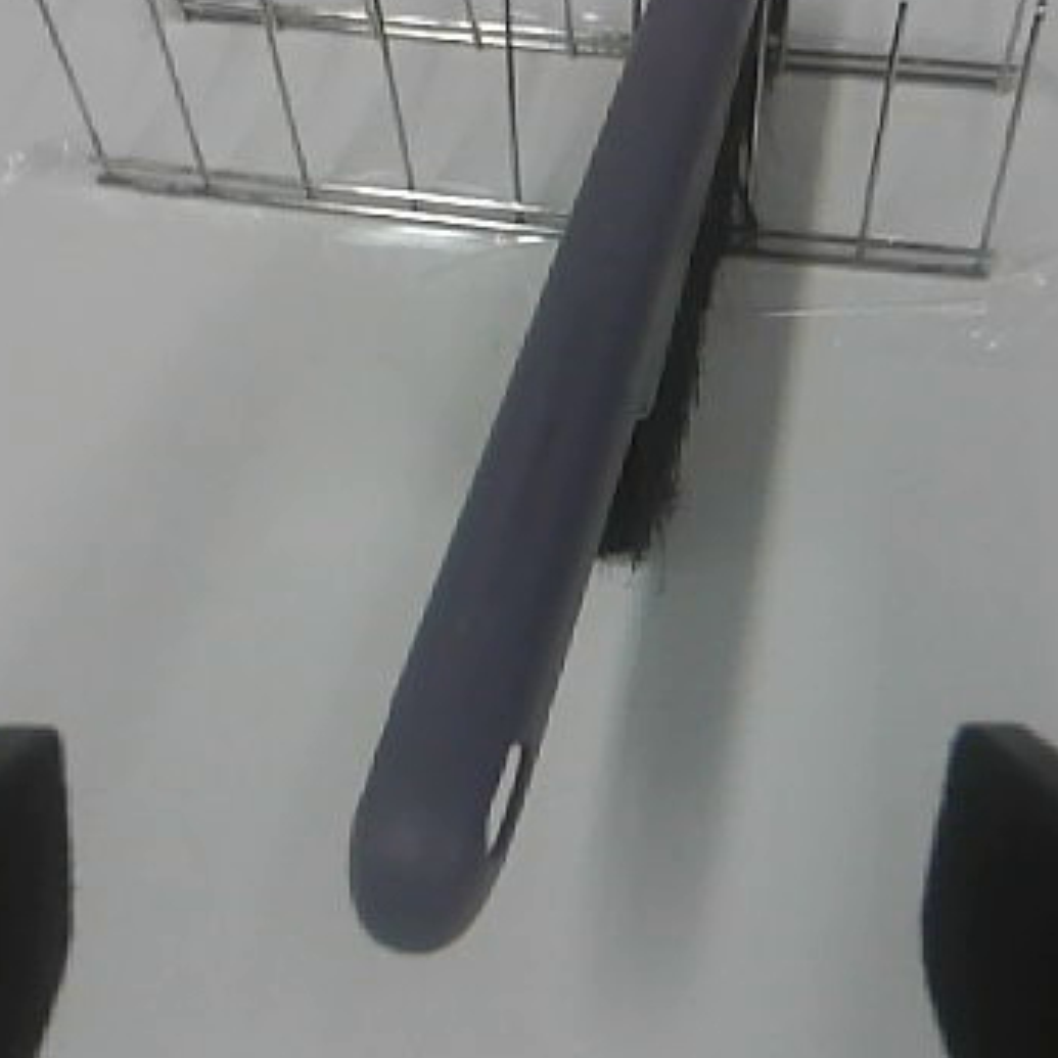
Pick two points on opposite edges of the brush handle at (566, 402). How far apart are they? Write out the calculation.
True size ≈ 2.8 cm
Edges: (511, 384), (633, 424)
Apparent size = sqrt((633 - 511)^2 + (424 - 384)^2) = 128 px
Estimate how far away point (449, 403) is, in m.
0.474
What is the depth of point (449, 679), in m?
0.290
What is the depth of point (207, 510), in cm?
46.1
